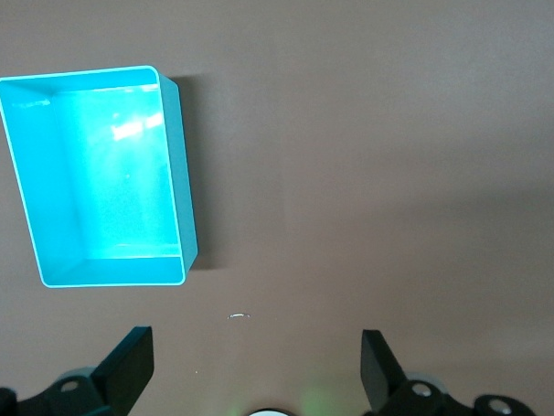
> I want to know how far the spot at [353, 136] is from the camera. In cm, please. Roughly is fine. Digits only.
58
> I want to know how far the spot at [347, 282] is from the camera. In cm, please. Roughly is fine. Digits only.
63
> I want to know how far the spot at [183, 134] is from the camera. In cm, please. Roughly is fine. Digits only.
60
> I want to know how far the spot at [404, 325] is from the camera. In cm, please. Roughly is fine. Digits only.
64
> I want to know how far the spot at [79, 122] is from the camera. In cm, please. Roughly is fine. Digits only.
61
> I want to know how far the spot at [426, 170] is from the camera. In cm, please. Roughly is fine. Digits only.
58
